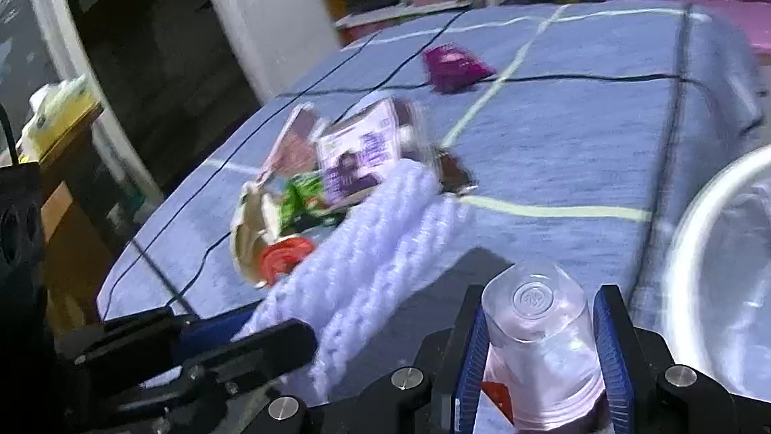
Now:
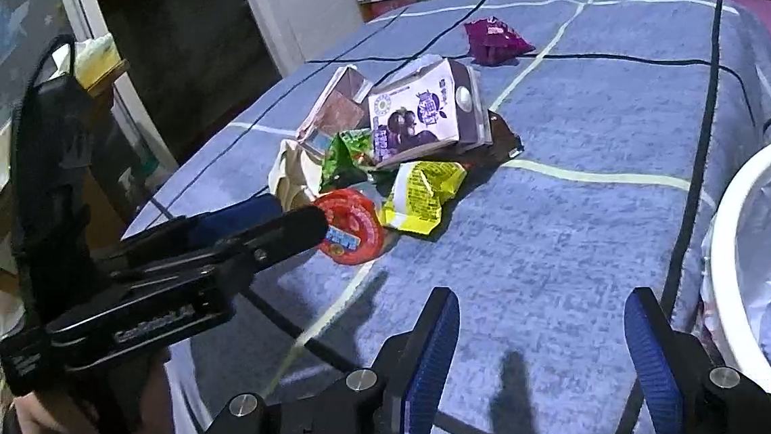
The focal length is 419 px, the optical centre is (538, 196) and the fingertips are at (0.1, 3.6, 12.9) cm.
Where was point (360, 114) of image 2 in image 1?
[314, 155]
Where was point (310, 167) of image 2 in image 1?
[270, 210]
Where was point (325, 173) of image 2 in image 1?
[284, 217]
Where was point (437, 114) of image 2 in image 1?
[381, 155]
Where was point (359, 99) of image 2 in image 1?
[313, 140]
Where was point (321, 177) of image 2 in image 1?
[280, 220]
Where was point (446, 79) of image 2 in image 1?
[388, 119]
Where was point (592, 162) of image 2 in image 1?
[545, 195]
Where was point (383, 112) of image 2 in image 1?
[332, 154]
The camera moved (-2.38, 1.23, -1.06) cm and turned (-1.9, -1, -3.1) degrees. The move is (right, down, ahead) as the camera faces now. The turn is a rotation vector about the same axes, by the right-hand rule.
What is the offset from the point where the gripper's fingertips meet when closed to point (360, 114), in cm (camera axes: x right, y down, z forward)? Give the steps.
Match in image 1: (314, 155)
Lens distortion: too large to triangulate
Depth by eye ≈ 29.5 cm
Right of the camera ≈ -13.6 cm
Down from the camera ≈ -6.3 cm
From the fingertips = (right, down, depth) − fingertips = (-13.6, -6.3, 29.5) − (0.1, 3.6, 12.9) = (-13.7, -9.9, 16.6) cm
Would the fingertips close on that exact spot? no
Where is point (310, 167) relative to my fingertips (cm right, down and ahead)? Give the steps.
Match in image 1: (270, 210)
Lens distortion: too large to triangulate
Depth by eye ≈ 27.8 cm
Right of the camera ≈ -17.0 cm
Down from the camera ≈ -2.1 cm
From the fingertips = (right, down, depth) − fingertips = (-17.0, -2.1, 27.8) − (0.1, 3.6, 12.9) = (-17.1, -5.7, 14.9) cm
Would the fingertips close on that exact spot? no
